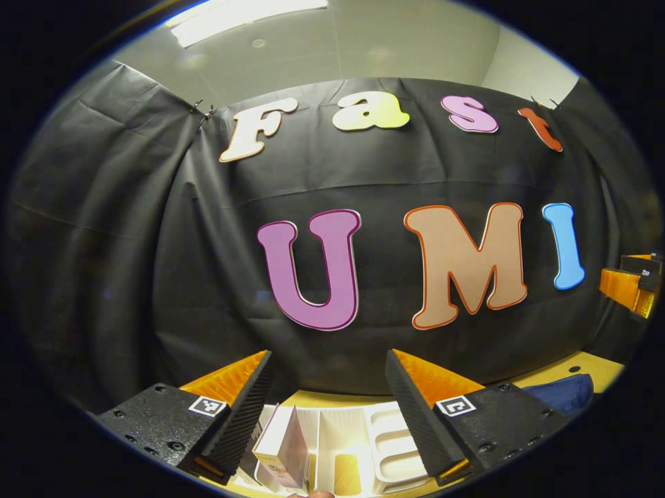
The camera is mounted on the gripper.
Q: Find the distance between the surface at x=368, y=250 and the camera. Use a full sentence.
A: The distance between the lens and the surface at x=368, y=250 is 51.3 cm.
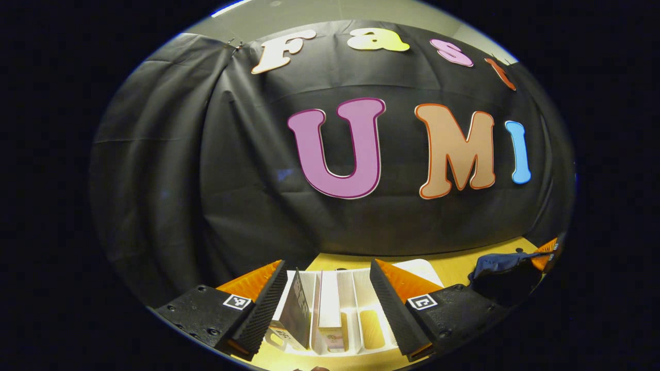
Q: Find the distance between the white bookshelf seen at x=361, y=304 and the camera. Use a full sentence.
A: The distance between the lens and the white bookshelf seen at x=361, y=304 is 32.0 cm.
